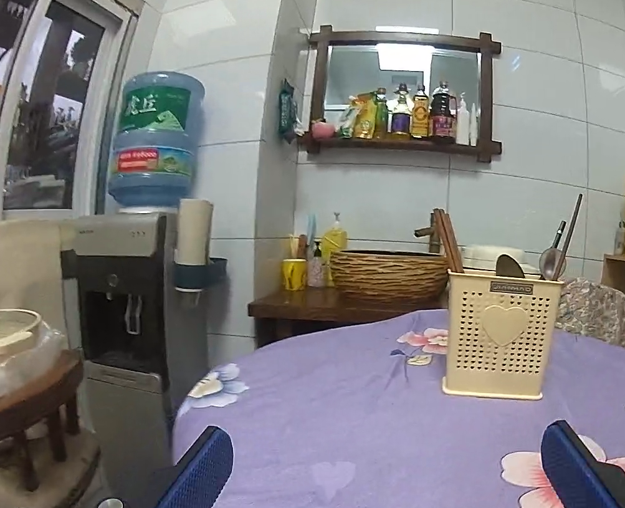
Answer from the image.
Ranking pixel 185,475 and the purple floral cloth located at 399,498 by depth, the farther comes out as the purple floral cloth located at 399,498.
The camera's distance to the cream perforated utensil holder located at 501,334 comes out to 0.407m.
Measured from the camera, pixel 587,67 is 1.225m away.
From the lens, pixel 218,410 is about 0.396m away.
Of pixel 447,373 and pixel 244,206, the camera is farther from pixel 244,206.
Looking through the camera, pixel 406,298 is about 1.045m away.
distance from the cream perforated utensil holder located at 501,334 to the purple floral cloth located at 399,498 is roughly 0.252m
